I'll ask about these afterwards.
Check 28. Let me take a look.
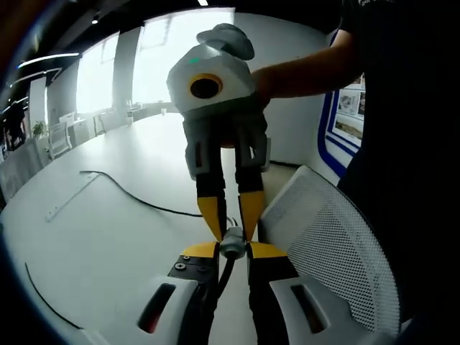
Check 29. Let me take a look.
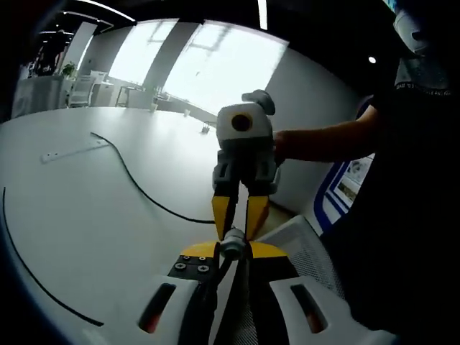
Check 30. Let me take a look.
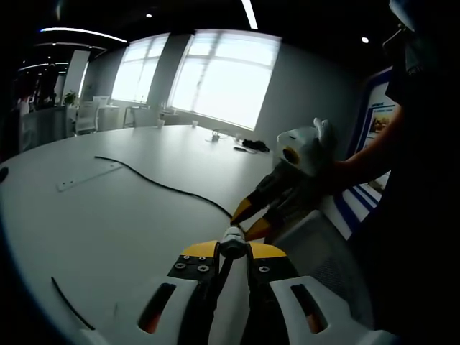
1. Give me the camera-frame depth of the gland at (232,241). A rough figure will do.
~4 inches.
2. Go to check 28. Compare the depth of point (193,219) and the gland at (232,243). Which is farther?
Point (193,219).
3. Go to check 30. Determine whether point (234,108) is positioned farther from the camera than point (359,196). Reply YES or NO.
YES.
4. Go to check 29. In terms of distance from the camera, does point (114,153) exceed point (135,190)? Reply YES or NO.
YES.
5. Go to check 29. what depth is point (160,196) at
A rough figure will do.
~15 inches.
